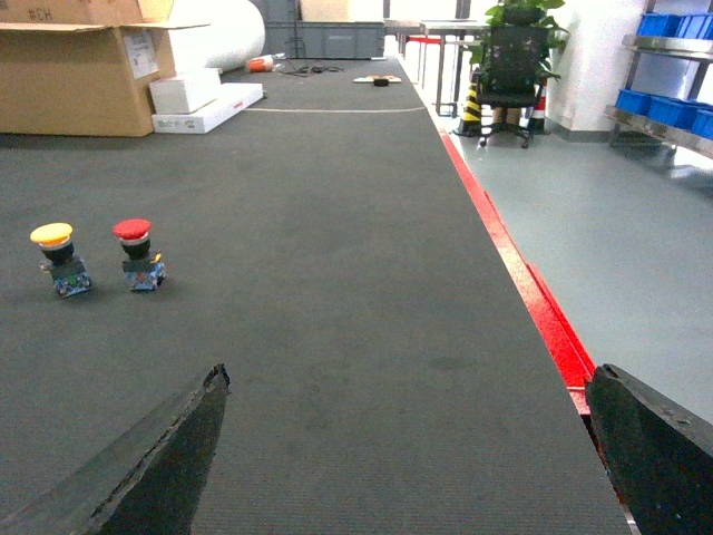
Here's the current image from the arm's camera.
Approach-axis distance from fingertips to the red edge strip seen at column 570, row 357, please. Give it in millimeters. 263 mm
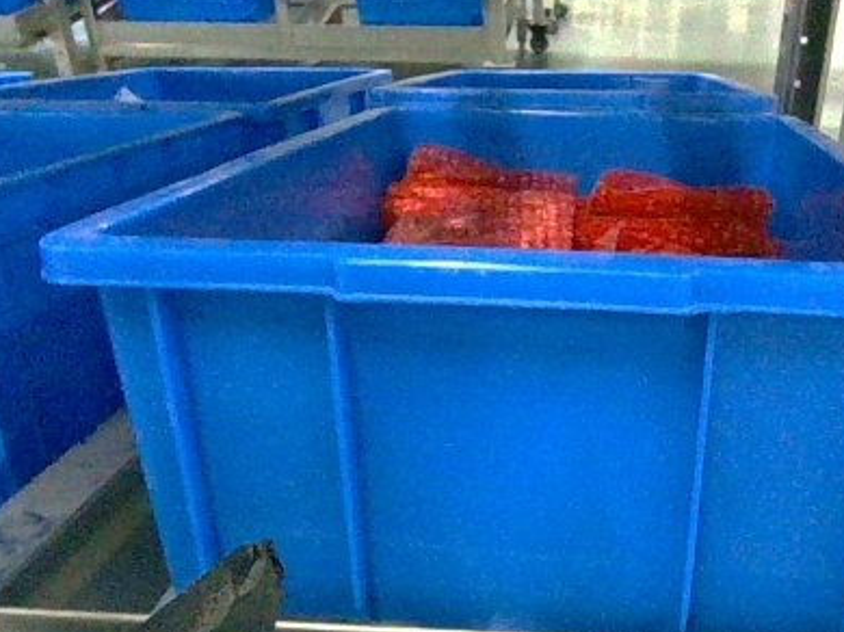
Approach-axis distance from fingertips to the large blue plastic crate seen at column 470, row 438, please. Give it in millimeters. 198 mm
